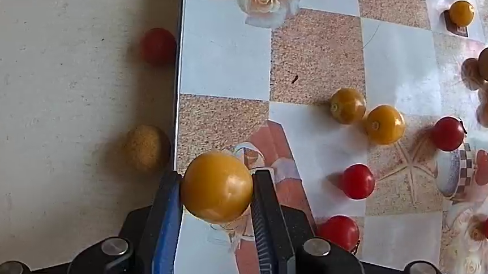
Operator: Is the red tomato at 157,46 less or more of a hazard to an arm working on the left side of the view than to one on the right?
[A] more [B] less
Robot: [A]
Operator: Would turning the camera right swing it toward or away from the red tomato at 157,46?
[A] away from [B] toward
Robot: [A]
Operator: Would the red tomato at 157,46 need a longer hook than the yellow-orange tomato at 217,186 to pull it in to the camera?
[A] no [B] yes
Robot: [B]
